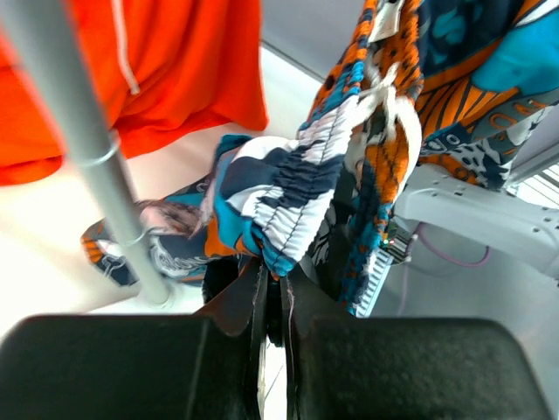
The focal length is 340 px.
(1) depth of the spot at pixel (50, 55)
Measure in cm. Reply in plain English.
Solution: Measured from the camera, the spot at pixel (50, 55) is 10.6 cm away.
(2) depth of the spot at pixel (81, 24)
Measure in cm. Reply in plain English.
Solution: Measured from the camera, the spot at pixel (81, 24) is 33.8 cm away.
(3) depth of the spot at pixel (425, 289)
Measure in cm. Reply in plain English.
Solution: Measured from the camera, the spot at pixel (425, 289) is 56.0 cm away.
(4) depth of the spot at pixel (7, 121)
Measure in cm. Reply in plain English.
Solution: Measured from the camera, the spot at pixel (7, 121) is 37.2 cm away.
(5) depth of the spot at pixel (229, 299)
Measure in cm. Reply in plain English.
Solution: Measured from the camera, the spot at pixel (229, 299) is 8.9 cm away.
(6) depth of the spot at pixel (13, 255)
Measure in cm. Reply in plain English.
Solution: Measured from the camera, the spot at pixel (13, 255) is 44.0 cm away.
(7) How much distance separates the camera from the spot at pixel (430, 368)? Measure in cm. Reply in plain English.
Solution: The depth of the spot at pixel (430, 368) is 3.1 cm.
